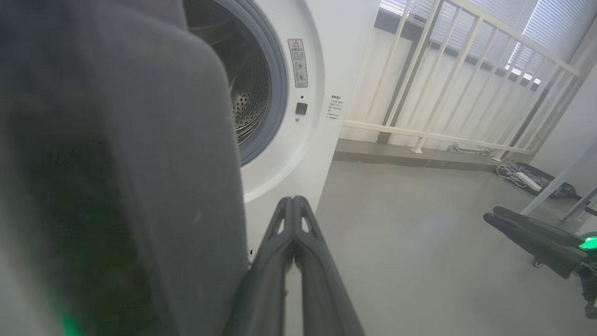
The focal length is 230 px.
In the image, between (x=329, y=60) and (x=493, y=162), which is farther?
(x=493, y=162)

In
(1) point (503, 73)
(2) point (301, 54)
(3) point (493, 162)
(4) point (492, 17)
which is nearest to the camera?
(2) point (301, 54)

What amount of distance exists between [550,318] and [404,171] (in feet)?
3.041

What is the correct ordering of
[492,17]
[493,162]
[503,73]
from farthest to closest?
1. [493,162]
2. [503,73]
3. [492,17]

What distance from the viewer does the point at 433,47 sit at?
127.0 cm

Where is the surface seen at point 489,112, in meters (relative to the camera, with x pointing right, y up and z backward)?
(1.330, 0.349, -1.570)

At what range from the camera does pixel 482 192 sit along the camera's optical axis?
142.3 cm

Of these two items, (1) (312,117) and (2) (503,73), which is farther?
(2) (503,73)

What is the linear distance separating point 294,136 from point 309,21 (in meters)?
0.205

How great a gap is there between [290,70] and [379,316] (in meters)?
0.604

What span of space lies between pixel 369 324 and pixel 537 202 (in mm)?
1171

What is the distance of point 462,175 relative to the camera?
1632 millimetres

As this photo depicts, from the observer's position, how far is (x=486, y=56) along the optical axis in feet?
4.351

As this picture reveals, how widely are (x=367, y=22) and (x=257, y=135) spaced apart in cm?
27.7

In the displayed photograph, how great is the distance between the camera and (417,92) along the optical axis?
1.434 meters

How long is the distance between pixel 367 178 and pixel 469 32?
97.8cm

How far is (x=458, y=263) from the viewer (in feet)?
2.596

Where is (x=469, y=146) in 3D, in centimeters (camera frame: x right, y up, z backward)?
(130.4, 12.3, -173.4)

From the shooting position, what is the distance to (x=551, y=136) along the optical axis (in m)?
1.816

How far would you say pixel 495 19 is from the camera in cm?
117.9

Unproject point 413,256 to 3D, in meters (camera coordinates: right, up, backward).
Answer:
(0.393, -0.319, -0.781)

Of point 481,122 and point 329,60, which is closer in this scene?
point 329,60

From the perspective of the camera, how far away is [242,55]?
0.392m
